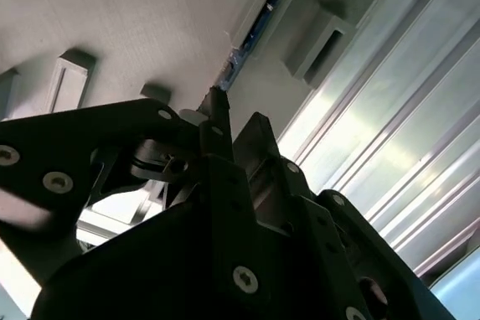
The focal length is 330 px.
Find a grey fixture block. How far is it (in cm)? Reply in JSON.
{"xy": [74, 65], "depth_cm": 17.9}
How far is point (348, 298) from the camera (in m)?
0.07
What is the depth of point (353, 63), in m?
0.20
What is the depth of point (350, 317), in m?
0.07
